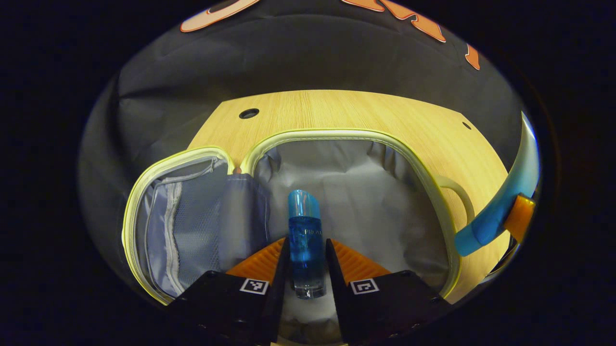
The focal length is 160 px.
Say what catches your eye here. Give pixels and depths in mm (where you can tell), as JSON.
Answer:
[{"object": "mesh-pocket lid", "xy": [183, 226]}, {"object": "suitcase", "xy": [346, 192], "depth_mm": 217}, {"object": "clear blue bottle", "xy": [304, 240]}, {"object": "tabletop", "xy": [337, 108], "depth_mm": 391}, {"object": "pale handle", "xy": [459, 190]}]

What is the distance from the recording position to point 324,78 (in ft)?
1.292

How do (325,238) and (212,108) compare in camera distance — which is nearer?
(325,238)

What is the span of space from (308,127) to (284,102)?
16.0 centimetres

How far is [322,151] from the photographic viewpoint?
21.9 cm

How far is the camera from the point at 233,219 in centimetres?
13.1

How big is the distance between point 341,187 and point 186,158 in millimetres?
249

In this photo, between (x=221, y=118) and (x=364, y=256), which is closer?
(x=364, y=256)

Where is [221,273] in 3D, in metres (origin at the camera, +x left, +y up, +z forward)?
(0.055, -0.070, 0.067)

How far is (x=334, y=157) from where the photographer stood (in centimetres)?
22.6

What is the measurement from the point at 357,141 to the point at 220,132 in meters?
0.333

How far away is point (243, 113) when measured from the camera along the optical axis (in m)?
0.387

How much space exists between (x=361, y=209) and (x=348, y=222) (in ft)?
0.094

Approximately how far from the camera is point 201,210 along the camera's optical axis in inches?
6.68

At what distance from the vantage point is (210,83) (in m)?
0.338

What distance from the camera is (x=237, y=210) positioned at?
0.137 metres

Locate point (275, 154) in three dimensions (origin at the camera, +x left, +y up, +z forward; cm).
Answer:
(4.6, 3.4, 21.4)

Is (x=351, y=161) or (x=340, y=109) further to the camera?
(x=340, y=109)
